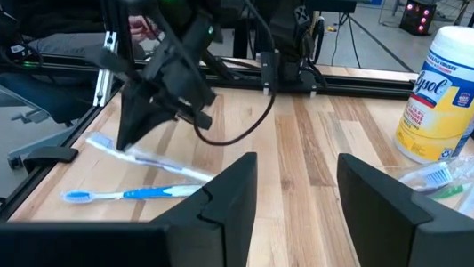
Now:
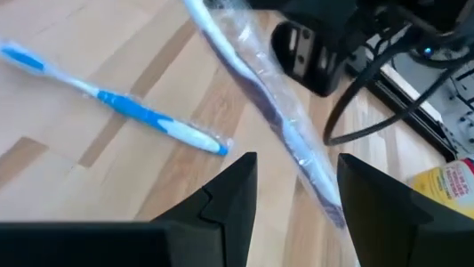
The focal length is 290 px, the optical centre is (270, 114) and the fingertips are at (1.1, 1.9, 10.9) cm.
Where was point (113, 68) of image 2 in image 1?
[128, 178]
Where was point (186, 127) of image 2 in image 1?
[182, 186]
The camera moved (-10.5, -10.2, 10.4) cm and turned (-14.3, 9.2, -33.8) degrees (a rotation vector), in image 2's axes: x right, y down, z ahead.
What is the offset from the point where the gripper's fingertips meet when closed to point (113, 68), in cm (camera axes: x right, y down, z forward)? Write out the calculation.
In image 1: (128, 178)
Lens distortion: small
Without the rotation = (128, 178) rotated by (14.3, -9.2, 33.8) degrees = (73, -3)
Disparity in y = -3 − 68 = -71 px
Pixels from centre = -3 − 114 = -117 px
Depth = (focal length × move down − pixels from centre × move ahead) / disparity = (290 × (-10.2) − (-117) × 10.4) / (-71) = (-2958 − (-1216.8)) / (-71) = -1741.2 / (-71) = 24.5 cm
Right of the camera ≈ -13.4 cm
Down from the camera ≈ -4.0 cm
Offset = (right, down, depth) − fingertips = (-13.4, -4.0, 24.5) − (1.1, 1.9, 10.9) = (-14.5, -5.9, 13.6) cm
Between the fingers? no
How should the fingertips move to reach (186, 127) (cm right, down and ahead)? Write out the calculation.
In image 1: (182, 186)
Lens distortion: small
Without the rotation = (182, 186) rotated by (14.3, -9.2, 33.8) degrees = (125, 40)
Disparity in y = 40 − 127 = -87 px
Pixels from centre = 40 − 114 = -74 px
Depth = (focal length × move down − pixels from centre × move ahead) / disparity = (290 × (-10.2) − (-74) × 10.4) / (-87) = (-2958 − (-769.6)) / (-87) = -2188.4 / (-87) = 25.2 cm
Right of the camera = (x − centre x) × depth / focal length = (186 − 270) × 25.2 / 290 = -7.3 cm
Down from the camera = (y − centre y) × depth / focal length = (127 − 114) × 25.2 / 290 = 1.1 cm
Offset = (right, down, depth) − fingertips = (-7.3, 1.1, 25.2) − (1.1, 1.9, 10.9) = (-8.4, -0.8, 14.3) cm
Between the fingers? no
